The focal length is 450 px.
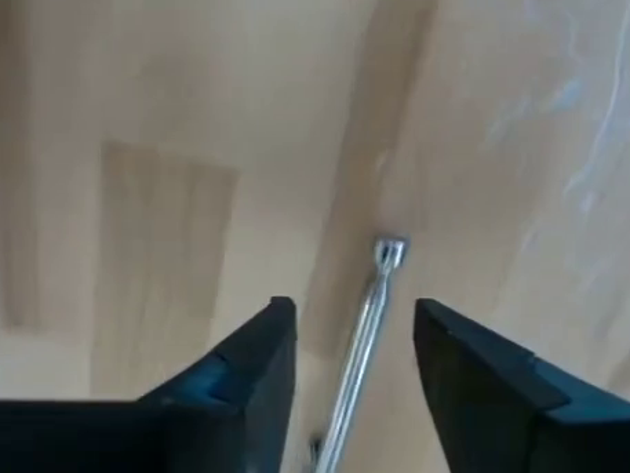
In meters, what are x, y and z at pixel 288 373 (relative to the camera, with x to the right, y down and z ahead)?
(-0.005, 0.028, 0.091)

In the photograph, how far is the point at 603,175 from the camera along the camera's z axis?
4.82 inches

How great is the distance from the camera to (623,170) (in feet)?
0.398

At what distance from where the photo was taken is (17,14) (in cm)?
12.1

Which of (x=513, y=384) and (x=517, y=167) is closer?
(x=513, y=384)

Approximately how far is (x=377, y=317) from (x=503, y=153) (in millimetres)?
62

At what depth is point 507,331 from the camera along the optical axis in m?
0.141

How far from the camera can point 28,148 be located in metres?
0.134

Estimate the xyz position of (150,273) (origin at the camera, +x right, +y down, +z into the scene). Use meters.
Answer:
(-0.054, 0.012, 0.146)

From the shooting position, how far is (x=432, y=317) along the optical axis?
0.297 feet

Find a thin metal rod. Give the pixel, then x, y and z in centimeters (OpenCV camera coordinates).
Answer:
(360, 331), at (1.5, 3.1, 14.6)

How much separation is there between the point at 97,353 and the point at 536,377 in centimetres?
14.8

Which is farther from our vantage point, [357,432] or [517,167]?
[357,432]

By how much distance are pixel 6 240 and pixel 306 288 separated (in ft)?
0.338

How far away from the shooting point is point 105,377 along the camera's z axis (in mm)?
163

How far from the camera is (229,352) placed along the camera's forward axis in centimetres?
7.5

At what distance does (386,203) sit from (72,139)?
0.316ft

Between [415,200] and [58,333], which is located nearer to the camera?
[415,200]
